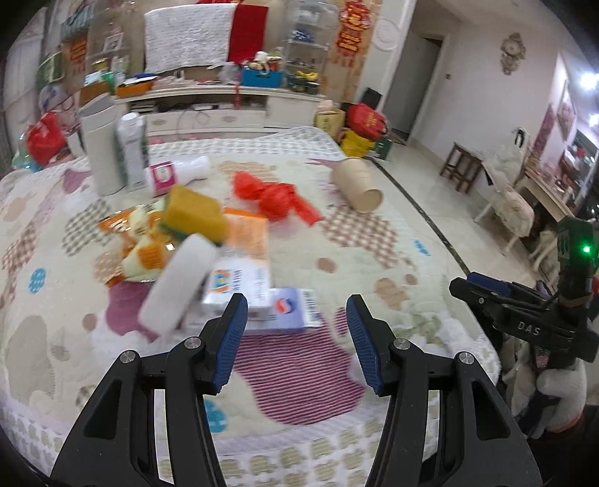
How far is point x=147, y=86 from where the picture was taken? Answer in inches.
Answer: roughly 44.3 in
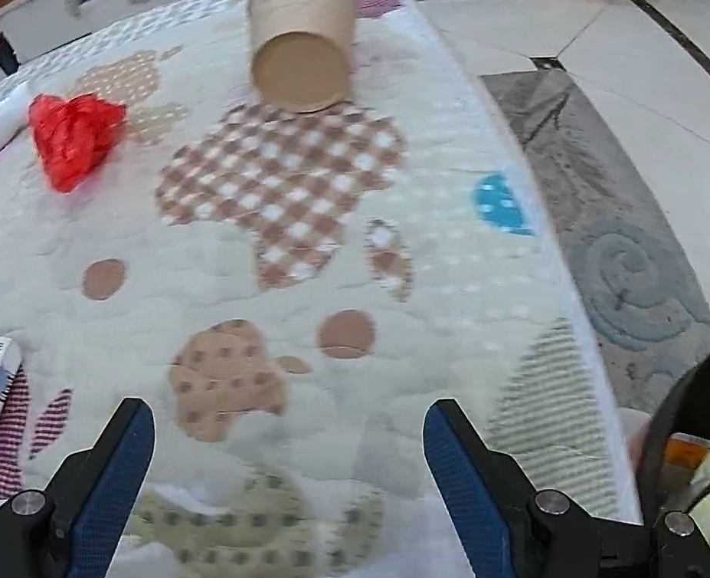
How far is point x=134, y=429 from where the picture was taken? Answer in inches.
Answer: roughly 3.7 in
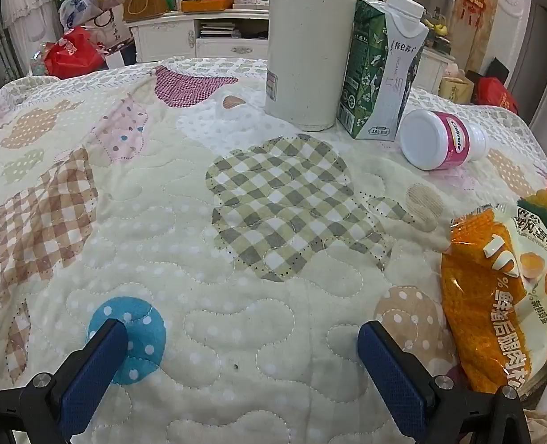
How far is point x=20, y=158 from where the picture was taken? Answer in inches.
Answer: roughly 6.8 in
